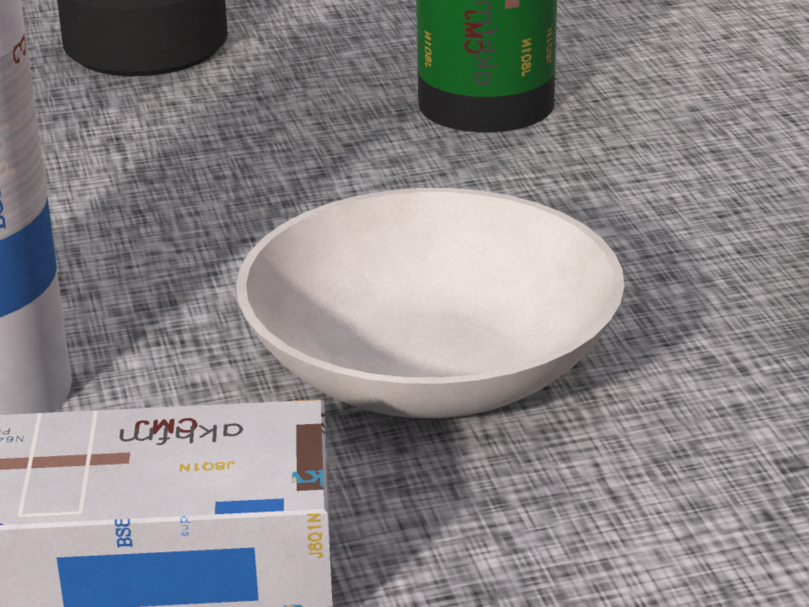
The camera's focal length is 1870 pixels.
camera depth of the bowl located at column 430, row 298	0.598 m
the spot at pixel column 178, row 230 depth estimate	0.651 m
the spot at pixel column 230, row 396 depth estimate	0.561 m
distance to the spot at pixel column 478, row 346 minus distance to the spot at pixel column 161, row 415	0.088 m
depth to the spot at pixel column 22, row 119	0.510 m
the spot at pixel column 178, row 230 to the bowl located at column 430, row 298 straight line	0.105 m
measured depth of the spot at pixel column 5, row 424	0.484 m
